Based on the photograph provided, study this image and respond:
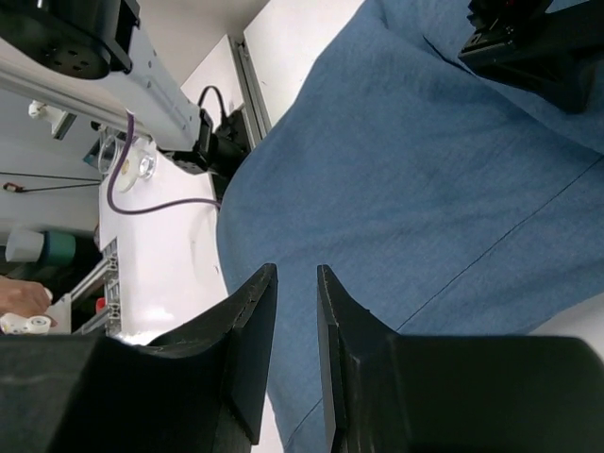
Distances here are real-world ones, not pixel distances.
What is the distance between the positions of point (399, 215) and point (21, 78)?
74.7 centimetres

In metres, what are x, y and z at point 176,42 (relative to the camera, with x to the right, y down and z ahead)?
(-0.267, -0.361, 0.733)

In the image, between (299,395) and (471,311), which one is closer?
(471,311)

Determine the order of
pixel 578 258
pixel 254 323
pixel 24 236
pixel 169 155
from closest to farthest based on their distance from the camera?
pixel 254 323
pixel 578 258
pixel 169 155
pixel 24 236

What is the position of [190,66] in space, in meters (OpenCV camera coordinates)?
(-0.257, -0.336, 0.786)

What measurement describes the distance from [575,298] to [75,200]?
311.3cm

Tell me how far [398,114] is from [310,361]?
25.1 cm

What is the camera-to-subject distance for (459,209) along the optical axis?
29.7 centimetres

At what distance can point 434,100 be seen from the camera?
32.0 centimetres

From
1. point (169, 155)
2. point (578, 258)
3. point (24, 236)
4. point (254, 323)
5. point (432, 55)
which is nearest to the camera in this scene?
point (254, 323)

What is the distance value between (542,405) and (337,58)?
40.9 centimetres

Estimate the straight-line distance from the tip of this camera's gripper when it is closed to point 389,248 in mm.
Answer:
196

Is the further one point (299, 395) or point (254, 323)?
point (299, 395)

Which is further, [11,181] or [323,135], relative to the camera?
[11,181]

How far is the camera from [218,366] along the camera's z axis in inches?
2.89

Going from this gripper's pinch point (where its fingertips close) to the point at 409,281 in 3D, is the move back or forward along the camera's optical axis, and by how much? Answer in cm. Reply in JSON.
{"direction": "forward", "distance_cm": 16.6}

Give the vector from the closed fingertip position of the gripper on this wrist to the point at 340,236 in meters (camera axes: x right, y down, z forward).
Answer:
(0.035, -0.007, 0.215)

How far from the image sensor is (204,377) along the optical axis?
0.064m

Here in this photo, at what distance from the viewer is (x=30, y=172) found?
8.271ft

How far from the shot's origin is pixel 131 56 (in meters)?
0.329

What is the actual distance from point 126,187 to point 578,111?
3.075ft

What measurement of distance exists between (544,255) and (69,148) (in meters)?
3.197

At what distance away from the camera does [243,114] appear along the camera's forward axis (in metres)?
0.658

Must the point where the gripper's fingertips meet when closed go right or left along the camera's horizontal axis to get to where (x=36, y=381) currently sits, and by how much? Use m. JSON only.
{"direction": "left", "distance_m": 0.018}

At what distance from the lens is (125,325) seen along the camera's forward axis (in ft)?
2.650

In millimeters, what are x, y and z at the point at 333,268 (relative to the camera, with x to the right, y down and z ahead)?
(23, 44, 365)

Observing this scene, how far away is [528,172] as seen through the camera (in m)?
0.269
